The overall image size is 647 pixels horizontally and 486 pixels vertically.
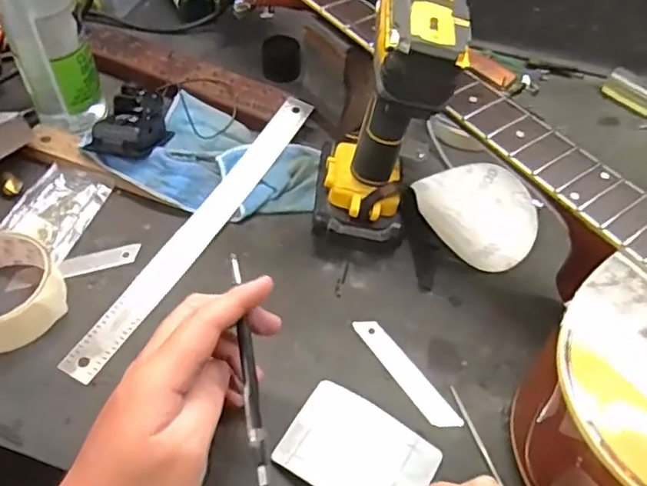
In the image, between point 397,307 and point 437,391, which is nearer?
point 437,391

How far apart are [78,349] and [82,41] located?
0.896ft

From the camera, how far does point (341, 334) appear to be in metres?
0.460

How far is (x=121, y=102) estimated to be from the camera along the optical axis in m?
0.559

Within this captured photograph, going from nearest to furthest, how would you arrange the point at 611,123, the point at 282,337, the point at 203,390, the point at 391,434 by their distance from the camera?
the point at 203,390
the point at 391,434
the point at 282,337
the point at 611,123

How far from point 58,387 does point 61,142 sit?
246 millimetres

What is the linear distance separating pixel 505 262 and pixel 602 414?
0.210 meters

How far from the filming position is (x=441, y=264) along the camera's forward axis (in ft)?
1.664

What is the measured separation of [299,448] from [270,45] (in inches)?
16.66

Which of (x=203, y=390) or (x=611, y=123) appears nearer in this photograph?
(x=203, y=390)

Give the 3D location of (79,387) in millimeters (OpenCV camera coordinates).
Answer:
(-173, 103, 423)

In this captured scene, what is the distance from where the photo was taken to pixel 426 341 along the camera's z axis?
0.461 meters

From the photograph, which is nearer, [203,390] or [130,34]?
[203,390]

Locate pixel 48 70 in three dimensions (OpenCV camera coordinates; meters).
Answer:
(-0.241, -0.151, 0.523)

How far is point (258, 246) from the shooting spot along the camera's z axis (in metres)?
0.510

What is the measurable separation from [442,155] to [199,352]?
0.343 metres

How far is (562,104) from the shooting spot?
25.76 inches

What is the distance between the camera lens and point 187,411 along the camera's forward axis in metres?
0.343

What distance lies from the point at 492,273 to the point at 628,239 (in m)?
0.135

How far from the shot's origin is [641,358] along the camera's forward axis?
1.094 feet

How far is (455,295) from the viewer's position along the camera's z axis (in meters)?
0.487

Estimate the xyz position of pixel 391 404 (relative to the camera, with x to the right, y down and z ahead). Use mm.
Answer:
(49, 116, 430)

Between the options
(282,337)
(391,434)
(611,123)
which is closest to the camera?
(391,434)
